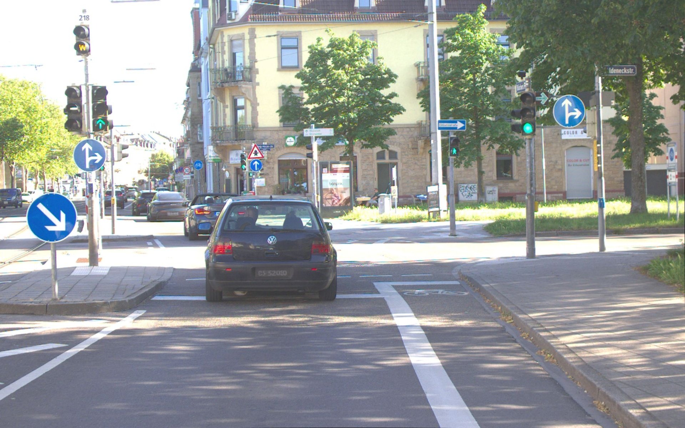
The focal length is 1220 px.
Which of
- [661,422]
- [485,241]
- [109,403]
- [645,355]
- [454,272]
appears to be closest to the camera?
[661,422]

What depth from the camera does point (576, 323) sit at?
12512 millimetres

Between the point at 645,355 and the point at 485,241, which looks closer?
the point at 645,355

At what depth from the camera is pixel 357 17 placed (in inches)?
2909

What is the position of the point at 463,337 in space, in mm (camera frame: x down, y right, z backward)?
(1278, 1244, -12315)

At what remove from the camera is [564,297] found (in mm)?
15052

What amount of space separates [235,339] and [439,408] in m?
4.13

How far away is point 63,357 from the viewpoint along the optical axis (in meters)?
10.8

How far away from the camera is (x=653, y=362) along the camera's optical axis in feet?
31.9

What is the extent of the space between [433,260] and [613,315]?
10.5 m

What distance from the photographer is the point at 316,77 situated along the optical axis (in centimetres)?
6076

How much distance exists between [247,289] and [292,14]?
59879mm

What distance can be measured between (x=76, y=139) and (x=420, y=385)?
1344cm

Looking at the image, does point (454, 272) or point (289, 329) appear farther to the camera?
point (454, 272)

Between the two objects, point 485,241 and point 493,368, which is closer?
point 493,368

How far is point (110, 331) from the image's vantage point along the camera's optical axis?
1251 cm

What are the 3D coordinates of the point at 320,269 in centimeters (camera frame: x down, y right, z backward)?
(72, -23, -1487)

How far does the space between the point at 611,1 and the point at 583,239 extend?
423 inches

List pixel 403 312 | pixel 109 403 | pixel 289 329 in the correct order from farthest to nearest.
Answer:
pixel 403 312 → pixel 289 329 → pixel 109 403

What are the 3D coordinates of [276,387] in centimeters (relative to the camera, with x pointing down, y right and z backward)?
(133, -48, -923)

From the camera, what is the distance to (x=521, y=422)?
8.00 m

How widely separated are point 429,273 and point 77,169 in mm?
6595

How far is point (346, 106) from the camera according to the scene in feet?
199
